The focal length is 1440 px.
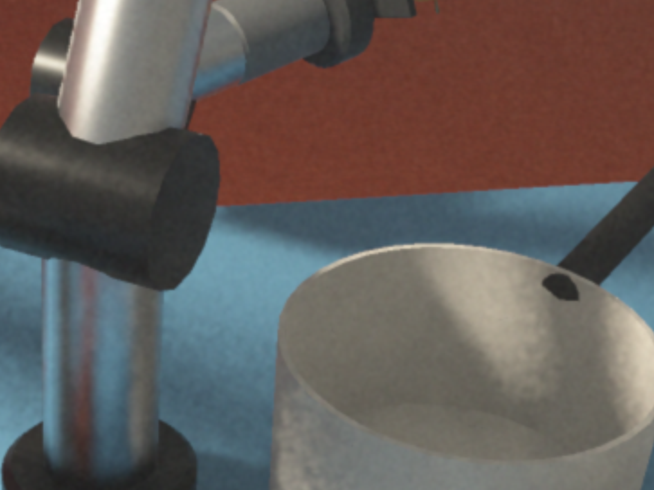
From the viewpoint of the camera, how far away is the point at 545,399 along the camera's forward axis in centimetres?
70.9

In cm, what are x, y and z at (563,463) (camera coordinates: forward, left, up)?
(55.0, -9.1, -8.5)

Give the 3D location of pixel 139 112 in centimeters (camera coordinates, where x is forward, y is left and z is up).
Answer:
(53.6, 6.9, 4.9)

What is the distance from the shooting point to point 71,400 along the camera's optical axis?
0.584 m

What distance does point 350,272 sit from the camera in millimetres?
673

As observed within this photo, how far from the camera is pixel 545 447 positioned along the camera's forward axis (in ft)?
2.320

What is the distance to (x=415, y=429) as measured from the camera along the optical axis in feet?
2.336

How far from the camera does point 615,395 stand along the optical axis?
667 mm

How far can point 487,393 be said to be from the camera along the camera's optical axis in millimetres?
724

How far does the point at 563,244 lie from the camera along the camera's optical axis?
901mm

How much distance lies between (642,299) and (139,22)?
0.424 m

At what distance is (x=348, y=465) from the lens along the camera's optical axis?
1.867 ft

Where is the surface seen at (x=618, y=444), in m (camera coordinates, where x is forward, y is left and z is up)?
(0.562, -0.115, -0.079)
